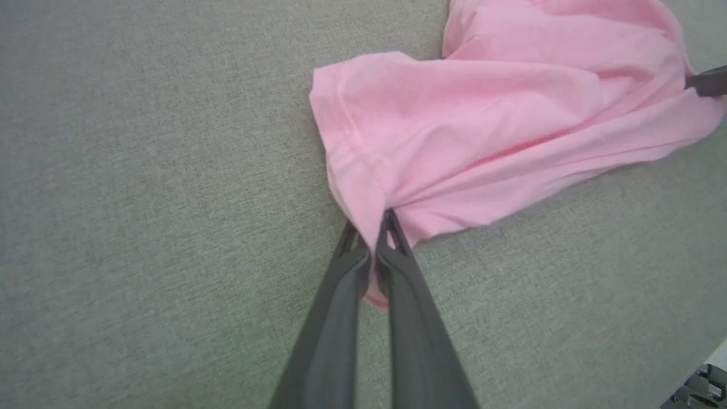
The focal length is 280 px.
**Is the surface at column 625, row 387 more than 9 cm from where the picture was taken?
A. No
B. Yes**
B. Yes

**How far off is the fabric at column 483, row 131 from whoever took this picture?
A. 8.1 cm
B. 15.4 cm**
B. 15.4 cm

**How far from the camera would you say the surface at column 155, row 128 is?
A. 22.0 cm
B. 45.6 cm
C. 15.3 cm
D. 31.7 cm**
C. 15.3 cm

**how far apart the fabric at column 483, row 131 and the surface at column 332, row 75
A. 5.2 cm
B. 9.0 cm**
B. 9.0 cm

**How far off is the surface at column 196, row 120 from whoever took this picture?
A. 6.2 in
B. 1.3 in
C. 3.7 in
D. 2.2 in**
A. 6.2 in

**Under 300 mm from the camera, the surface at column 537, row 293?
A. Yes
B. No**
A. Yes

